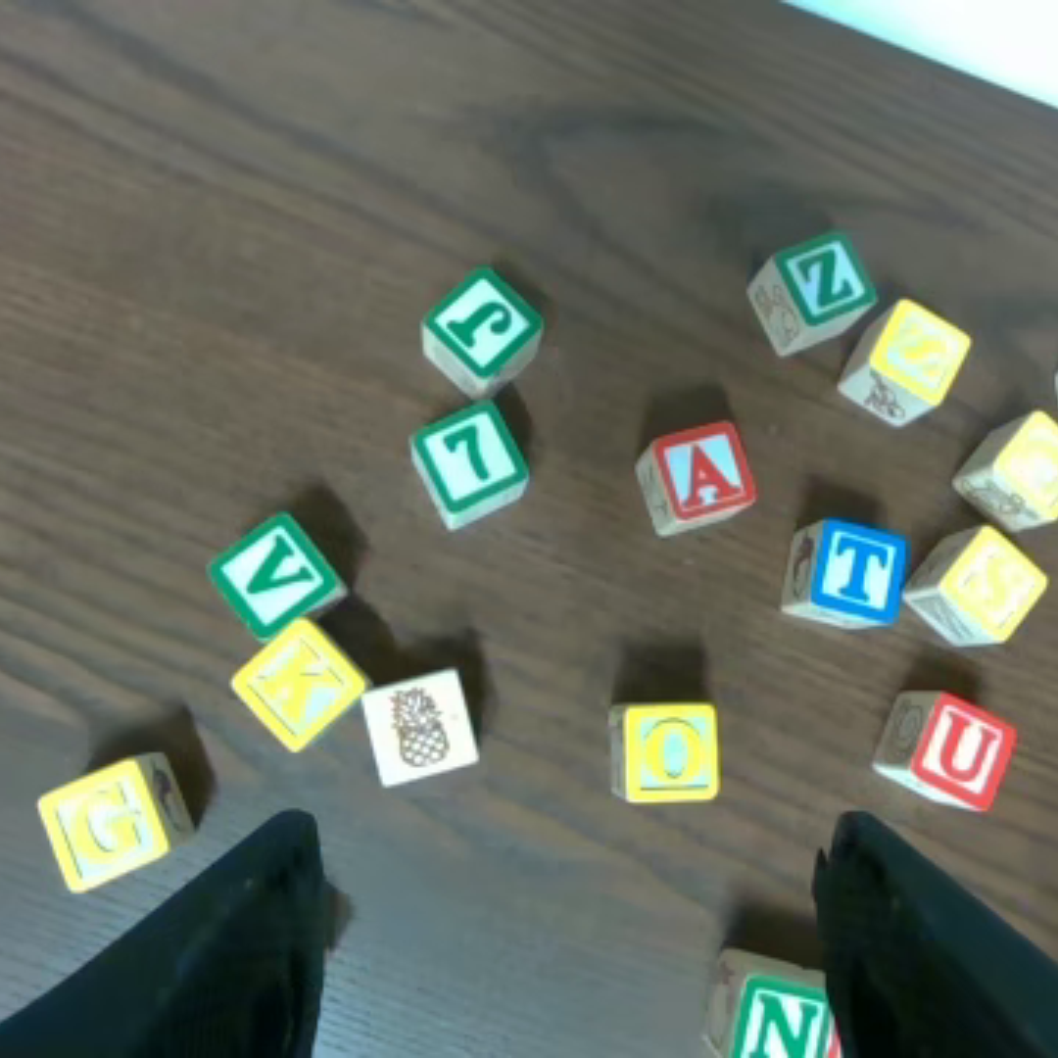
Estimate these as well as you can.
Does a tool sliding straight from the yellow cube at pixel 665,750 to the yellow-faced cube at pixel 301,686 move toward the image's left edge? yes
If some code reports x(the yellow-faced cube at pixel 301,686) < x(the yellow cube at pixel 665,750) for this photo, which way across the image, left or right, does its x-axis run? right
